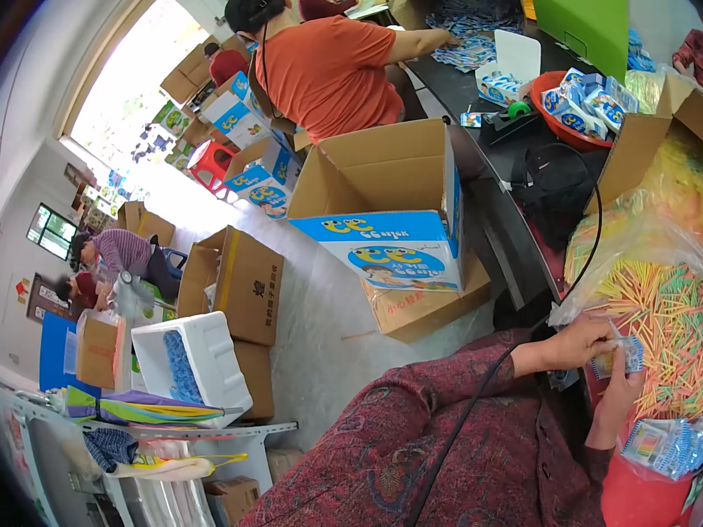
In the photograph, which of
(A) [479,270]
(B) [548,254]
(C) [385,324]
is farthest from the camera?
(C) [385,324]

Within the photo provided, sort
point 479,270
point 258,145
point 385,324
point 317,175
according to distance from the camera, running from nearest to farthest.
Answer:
point 317,175, point 479,270, point 385,324, point 258,145

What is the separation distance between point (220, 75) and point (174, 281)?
7.047 ft

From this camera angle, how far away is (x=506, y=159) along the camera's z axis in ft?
1.60

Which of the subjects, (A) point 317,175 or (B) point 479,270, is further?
(B) point 479,270

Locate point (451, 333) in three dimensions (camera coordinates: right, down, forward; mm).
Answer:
(402, 284, 1019)

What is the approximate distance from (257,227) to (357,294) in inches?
37.35

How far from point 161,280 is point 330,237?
4.679ft

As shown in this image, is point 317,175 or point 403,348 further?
point 403,348

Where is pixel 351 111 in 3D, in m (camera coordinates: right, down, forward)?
(-0.008, -0.394, 0.623)

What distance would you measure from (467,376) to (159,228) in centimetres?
296.8

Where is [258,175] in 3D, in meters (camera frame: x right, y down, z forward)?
(-0.508, -0.470, 1.343)

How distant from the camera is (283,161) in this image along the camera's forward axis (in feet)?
4.81

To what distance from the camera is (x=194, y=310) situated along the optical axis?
1.28 metres

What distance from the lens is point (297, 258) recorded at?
153.0cm

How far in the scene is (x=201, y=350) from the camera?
0.81 m

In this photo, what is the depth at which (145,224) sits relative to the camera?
84.25 inches

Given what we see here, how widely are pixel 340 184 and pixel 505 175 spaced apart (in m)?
0.41

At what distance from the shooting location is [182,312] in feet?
3.90

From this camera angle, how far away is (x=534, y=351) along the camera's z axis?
29.8 cm

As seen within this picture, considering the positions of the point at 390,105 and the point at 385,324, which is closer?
the point at 390,105

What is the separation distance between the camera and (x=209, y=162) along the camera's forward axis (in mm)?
1971

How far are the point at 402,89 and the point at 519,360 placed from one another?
0.95 m
